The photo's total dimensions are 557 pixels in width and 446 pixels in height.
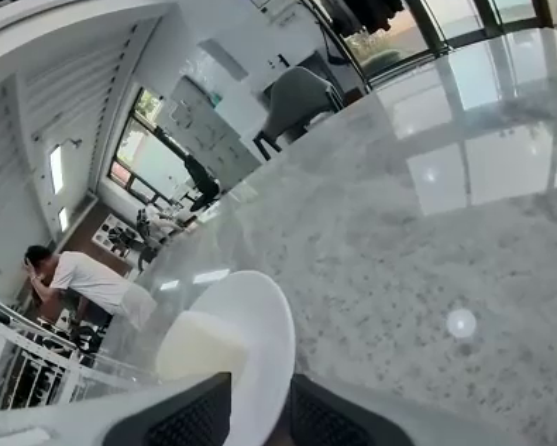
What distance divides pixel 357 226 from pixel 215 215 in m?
0.298

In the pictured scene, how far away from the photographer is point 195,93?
2468 mm

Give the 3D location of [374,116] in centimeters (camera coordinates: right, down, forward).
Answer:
(11.0, -12.7, 23.8)

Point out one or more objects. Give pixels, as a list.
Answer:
- food [186, 345]

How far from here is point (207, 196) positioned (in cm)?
365.6

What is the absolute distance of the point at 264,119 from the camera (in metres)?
2.474

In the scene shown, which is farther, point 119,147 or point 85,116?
point 119,147

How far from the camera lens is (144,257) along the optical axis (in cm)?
372.0

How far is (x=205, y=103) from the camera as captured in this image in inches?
100.35

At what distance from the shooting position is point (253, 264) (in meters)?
0.197

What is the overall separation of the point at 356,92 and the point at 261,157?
1.404 metres

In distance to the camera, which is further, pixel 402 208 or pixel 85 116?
pixel 85 116

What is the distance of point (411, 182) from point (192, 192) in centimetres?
424.5

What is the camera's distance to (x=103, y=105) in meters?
2.923

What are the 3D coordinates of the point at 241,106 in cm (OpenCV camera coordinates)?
(-40.3, -137.5, 243.6)

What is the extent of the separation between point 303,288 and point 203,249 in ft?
0.737

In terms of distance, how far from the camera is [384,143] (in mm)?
189

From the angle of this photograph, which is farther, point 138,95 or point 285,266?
point 138,95
